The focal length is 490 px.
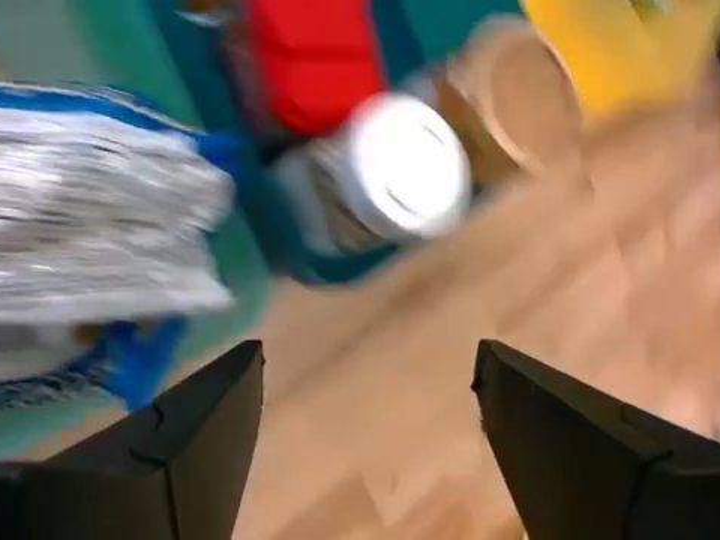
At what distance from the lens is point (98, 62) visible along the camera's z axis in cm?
21.1

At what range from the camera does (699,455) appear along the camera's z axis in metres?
0.06

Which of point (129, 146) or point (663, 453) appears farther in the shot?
point (129, 146)

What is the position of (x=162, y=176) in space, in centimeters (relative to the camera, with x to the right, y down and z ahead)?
(-5.7, -2.7, 13.8)

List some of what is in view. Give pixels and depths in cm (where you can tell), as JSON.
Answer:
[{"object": "red bottle", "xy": [312, 60], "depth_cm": 17.2}, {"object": "silvery white-and-blue packet", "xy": [11, 225]}]

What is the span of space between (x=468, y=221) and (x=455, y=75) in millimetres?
154

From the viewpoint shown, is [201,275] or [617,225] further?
[617,225]

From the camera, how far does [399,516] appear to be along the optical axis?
27.3 cm

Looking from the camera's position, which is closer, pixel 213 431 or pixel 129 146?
pixel 213 431

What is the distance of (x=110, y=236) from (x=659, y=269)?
0.45 m

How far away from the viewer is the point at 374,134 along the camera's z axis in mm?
152

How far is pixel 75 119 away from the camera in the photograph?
126 millimetres

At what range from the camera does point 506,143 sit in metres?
0.18

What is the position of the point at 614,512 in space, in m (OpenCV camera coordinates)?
(0.033, 0.032, 0.065)

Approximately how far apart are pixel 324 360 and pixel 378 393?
0.129 ft

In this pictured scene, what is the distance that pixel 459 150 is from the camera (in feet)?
0.56

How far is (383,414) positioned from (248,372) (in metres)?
0.20

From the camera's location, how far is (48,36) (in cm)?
20.1
